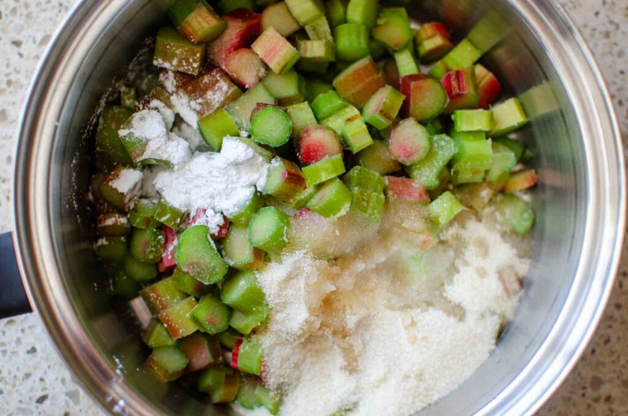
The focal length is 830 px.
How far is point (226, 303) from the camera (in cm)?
31.0
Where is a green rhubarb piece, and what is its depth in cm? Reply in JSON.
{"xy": [200, 255], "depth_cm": 30.4}
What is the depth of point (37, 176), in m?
0.29
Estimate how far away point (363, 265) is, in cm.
31.4
